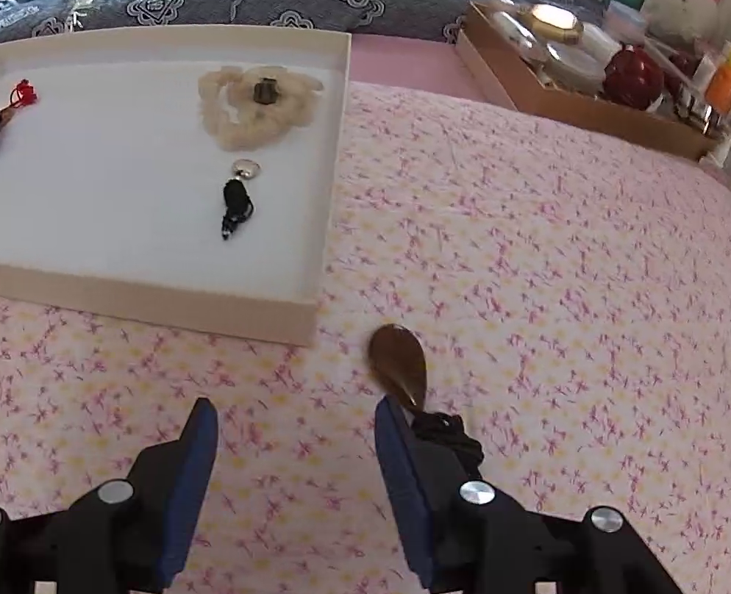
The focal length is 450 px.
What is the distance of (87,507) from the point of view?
0.211ft

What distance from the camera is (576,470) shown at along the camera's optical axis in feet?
0.577

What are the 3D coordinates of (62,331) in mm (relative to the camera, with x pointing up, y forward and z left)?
(-16, 172, 136)

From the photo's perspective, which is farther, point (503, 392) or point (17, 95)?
point (17, 95)

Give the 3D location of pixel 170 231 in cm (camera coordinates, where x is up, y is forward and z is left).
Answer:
(3.3, 21.0, 9.6)

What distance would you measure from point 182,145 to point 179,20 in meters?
0.399

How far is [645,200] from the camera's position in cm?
29.1

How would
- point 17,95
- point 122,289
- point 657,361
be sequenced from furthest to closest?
1. point 17,95
2. point 657,361
3. point 122,289

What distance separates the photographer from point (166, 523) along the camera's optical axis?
2.68 inches

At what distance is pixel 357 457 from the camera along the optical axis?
167mm

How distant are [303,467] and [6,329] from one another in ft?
0.506

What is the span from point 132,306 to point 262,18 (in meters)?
0.507

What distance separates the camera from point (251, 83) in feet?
0.856

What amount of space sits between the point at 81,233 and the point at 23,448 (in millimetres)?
116

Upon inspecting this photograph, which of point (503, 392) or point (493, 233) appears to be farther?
point (493, 233)

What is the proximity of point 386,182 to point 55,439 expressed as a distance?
0.215 metres

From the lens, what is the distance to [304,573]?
0.139m

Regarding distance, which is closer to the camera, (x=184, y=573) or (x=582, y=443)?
(x=184, y=573)

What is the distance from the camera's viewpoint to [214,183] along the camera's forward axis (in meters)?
0.232

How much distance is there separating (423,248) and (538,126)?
17.7 centimetres

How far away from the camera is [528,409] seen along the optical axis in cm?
19.0

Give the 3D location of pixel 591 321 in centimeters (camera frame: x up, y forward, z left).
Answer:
(-1.3, 22.2, -12.2)

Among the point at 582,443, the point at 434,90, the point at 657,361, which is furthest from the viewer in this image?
the point at 434,90
